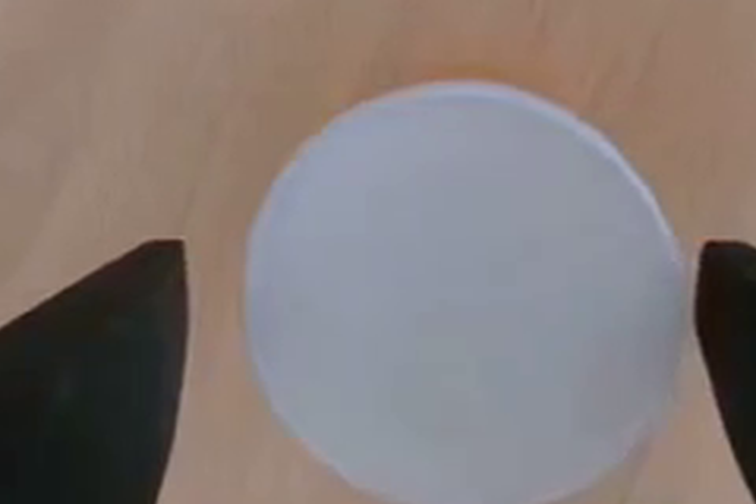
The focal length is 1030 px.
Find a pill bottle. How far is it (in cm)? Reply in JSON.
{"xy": [458, 297], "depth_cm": 10.1}
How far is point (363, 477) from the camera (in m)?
0.104
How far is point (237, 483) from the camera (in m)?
0.226
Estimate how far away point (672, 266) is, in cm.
10.1
